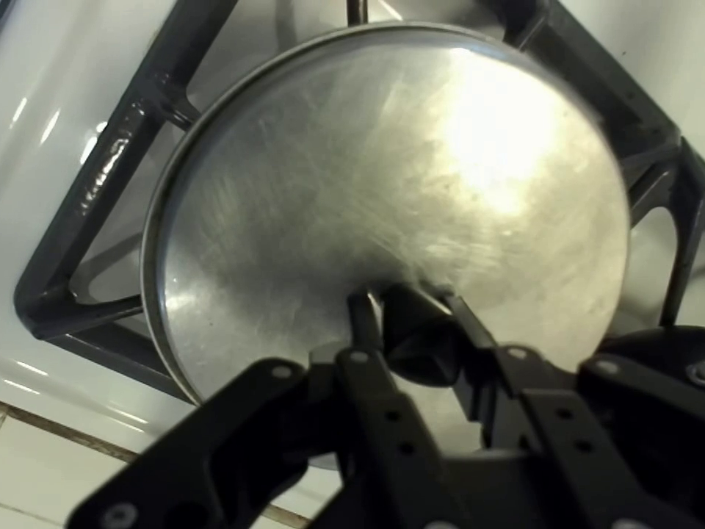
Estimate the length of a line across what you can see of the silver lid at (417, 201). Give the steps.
Actual size ~ 14.1 cm
Edge pixels: (148, 223), (622, 185)
Size in the image = sqrt((622 - 148)**2 + (223 - 185)**2) = 476 px
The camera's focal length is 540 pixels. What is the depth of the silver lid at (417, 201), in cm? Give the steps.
Distance from the camera = focal length * actual size / size in the image = 540 * 14.1 / 476 = 16.0 cm
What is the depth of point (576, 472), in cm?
8.1
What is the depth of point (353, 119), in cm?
14.5
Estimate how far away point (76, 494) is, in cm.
30.6
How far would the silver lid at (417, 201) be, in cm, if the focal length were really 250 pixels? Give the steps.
Distance from the camera = focal length * actual size / size in the image = 250 * 14.1 / 476 = 7.4 cm
